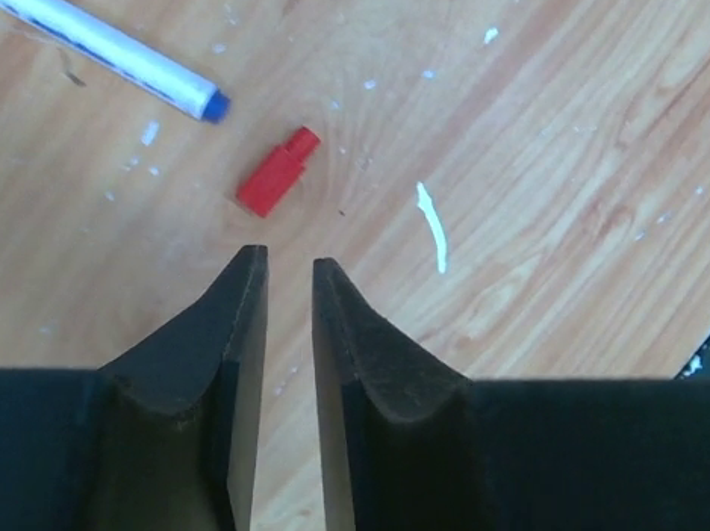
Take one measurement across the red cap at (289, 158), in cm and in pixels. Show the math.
Real size ≈ 3.4 cm
Edge pixels: (249, 206), (312, 132)
Size in the image = √((312 − 249)² + (206 − 132)²) = 97 px
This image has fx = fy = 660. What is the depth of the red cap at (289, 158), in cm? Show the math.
Depth = focal length × real size / size in the image = 660 × 3.4 / 97 = 23.1 cm
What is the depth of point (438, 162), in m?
0.23
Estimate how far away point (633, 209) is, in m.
0.24
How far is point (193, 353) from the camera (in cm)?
8.7
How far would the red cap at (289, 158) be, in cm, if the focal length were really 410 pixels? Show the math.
Depth = focal length × real size / size in the image = 410 × 3.4 / 97 = 14.4 cm
